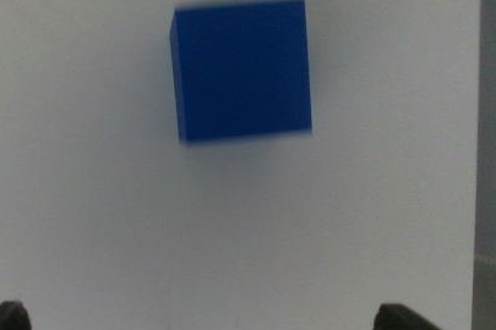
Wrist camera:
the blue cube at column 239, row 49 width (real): 0.052 m.
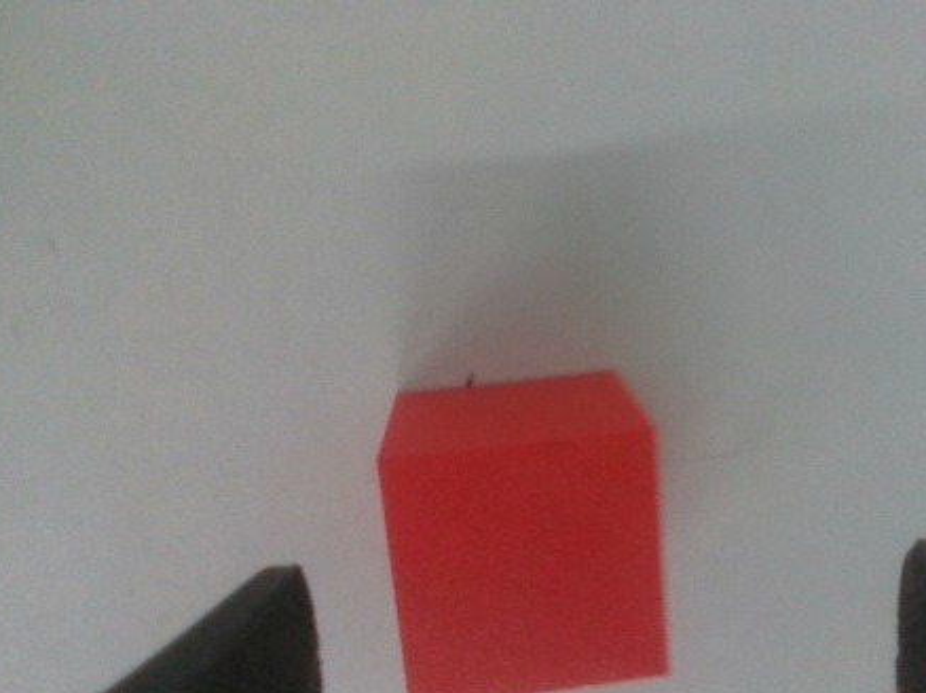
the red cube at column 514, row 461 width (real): 0.046 m.
